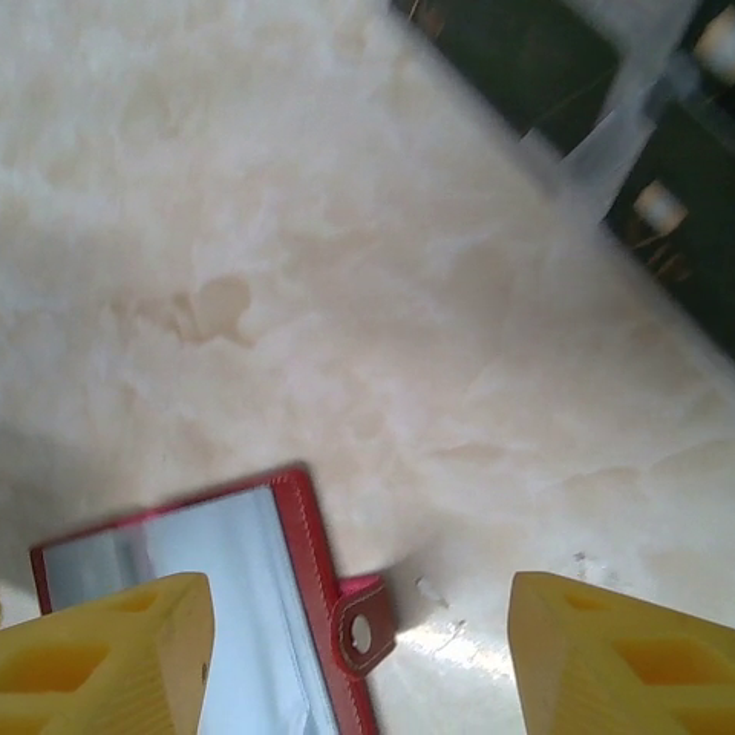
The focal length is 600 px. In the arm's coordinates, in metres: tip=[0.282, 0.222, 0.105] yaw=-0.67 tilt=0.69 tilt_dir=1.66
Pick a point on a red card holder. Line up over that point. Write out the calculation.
Red card holder: pixel (348, 611)
Going straight down, the gripper lands at: (519, 500)
Offset right in the picture ≈ -0.039 m
Offset up in the picture ≈ -0.028 m
Picture right, in the arm's axes = (cos(yaw), sin(yaw)) = (cos(-0.67), sin(-0.67)) = (0.784, -0.621)
Picture up, in the arm's axes = (-sin(yaw), cos(yaw)) = (0.621, 0.784)
Move = offset right × picture right + offset up × picture up = -0.039 × (0.784, -0.621) + (-0.028) × (0.621, 0.784) = (-0.048, 0.002) m
Goal = tip + move = (0.282, 0.222) + (-0.048, 0.002) = (0.234, 0.224) m
Length of the move = √((-0.048)² + 0.002²) = 0.048 m
Lined up already (within 0.02 m)? 0.048 ≥ 0.02, so no
